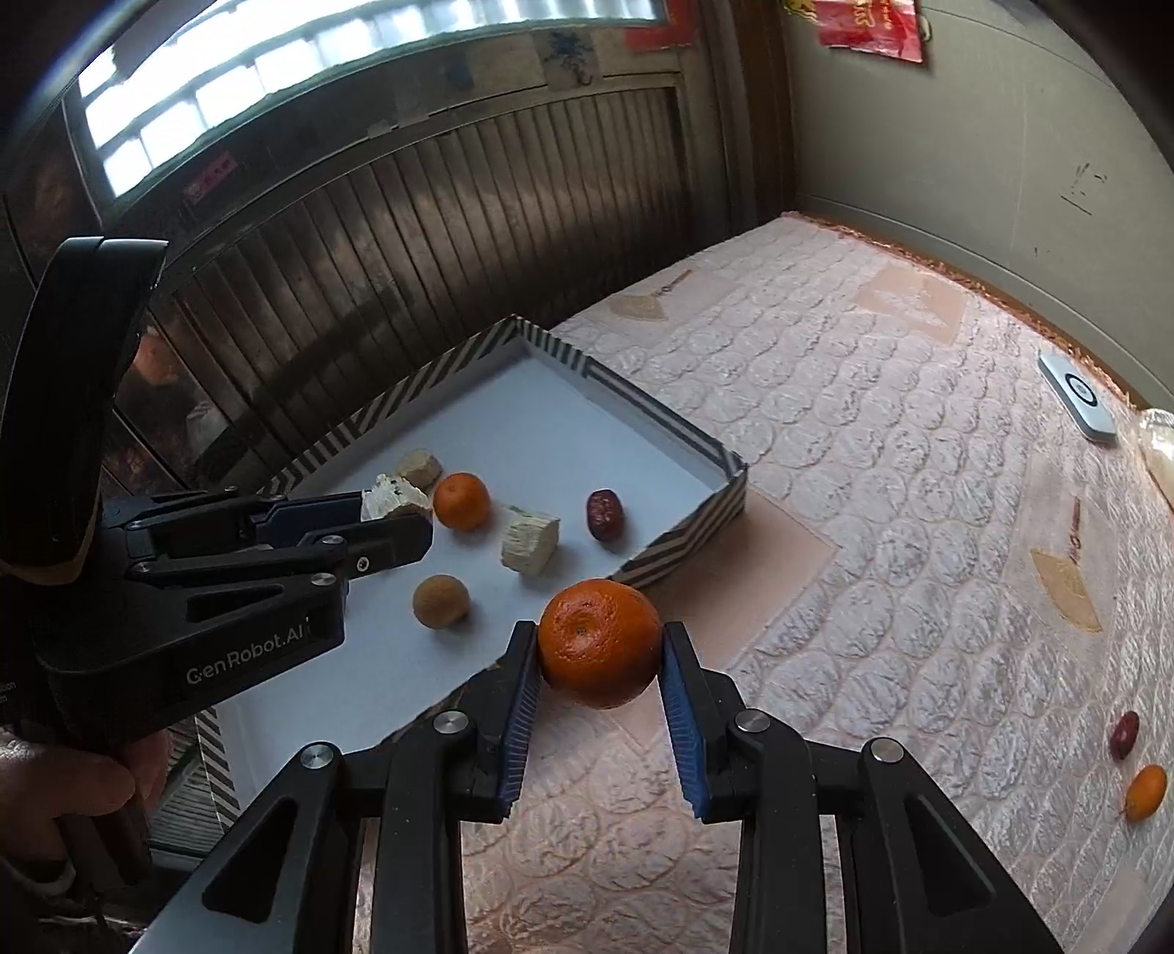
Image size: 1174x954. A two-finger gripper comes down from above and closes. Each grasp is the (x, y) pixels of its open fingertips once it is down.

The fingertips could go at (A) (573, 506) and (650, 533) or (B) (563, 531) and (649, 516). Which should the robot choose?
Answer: A

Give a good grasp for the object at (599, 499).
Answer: [[584, 489], [634, 561]]

